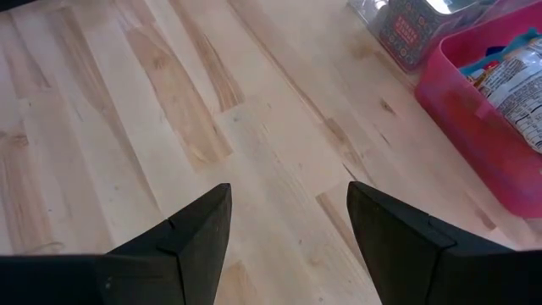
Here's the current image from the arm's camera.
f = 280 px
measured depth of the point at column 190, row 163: 0.279 metres
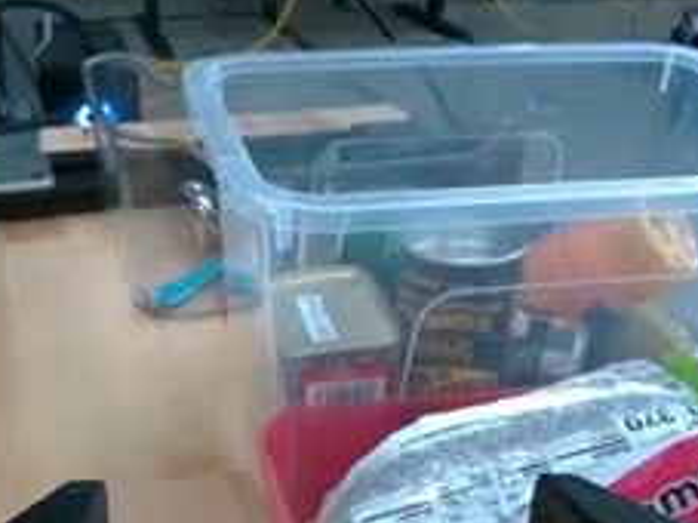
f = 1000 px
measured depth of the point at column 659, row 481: 0.232 metres
